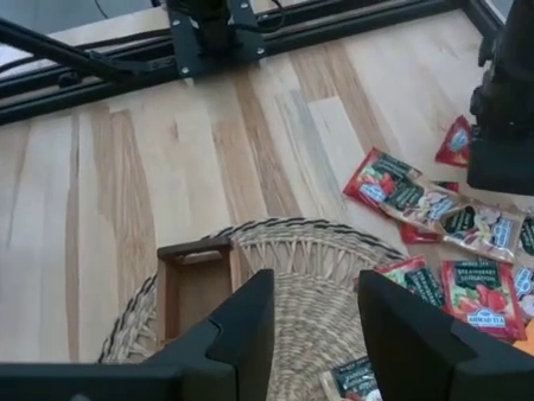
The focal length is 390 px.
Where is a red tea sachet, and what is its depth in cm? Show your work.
Location: (477, 280)
Edge pixels: (446, 301), (516, 301)
Span in the image = 516 - 446 = 70 px
True span: about 6.4 cm
Distance from the camera = focal length * true span / span in the image = 390 * 6.4 / 70 = 35.7 cm
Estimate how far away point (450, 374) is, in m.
0.059
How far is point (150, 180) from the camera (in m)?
0.477
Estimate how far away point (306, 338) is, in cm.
36.9
